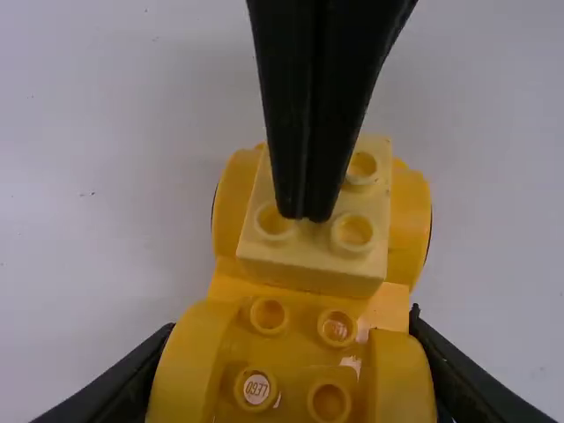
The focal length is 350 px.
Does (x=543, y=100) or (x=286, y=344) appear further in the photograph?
(x=543, y=100)

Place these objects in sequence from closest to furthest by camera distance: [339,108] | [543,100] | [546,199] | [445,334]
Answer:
[339,108] → [445,334] → [546,199] → [543,100]

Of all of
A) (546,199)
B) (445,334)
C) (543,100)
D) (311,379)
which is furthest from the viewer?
(543,100)

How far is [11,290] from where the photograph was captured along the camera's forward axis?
0.108 m

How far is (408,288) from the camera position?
9.0 centimetres

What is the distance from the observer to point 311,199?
72mm

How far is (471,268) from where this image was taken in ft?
0.359

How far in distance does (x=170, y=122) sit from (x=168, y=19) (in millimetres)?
70

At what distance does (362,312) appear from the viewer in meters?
0.085

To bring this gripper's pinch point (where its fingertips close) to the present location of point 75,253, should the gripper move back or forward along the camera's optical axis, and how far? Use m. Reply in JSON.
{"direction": "forward", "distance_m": 0.019}

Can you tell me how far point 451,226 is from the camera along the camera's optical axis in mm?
116

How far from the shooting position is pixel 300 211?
2.93 inches

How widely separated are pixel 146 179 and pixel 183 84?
5.0 centimetres

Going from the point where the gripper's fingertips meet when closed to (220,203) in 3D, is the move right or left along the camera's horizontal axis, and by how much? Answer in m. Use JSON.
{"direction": "left", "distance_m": 0.019}

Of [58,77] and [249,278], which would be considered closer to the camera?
[249,278]

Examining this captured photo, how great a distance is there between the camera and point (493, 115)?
0.139m

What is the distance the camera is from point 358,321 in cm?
8.4

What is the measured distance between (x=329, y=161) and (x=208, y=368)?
49mm

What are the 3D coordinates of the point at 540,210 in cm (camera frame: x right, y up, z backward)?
(8.8, 0.2, -11.9)

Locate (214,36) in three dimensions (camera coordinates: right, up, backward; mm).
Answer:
(-36, 87, -166)

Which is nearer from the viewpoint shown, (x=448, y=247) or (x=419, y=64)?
(x=448, y=247)

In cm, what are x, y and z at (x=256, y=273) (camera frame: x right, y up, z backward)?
(-0.8, -1.4, -8.4)

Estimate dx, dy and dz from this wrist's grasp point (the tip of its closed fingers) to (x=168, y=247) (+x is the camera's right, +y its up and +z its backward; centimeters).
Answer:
(-4.1, 2.4, -1.9)

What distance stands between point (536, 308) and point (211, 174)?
11.5 centimetres

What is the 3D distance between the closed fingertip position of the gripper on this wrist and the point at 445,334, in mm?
46

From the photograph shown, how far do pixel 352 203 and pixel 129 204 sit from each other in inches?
3.26
